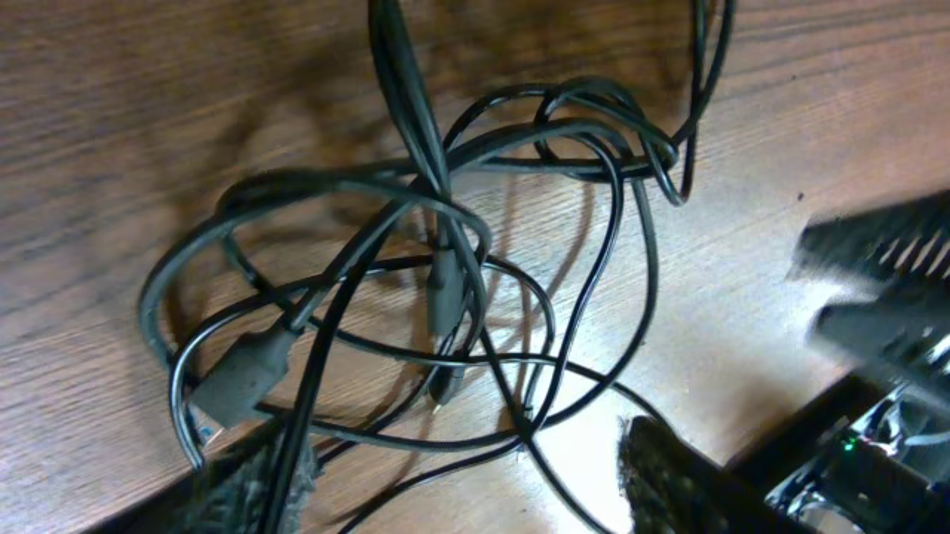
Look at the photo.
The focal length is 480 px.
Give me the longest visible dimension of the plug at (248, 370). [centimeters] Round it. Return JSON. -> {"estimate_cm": 3}
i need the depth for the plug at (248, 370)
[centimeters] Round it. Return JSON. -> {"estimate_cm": 13}
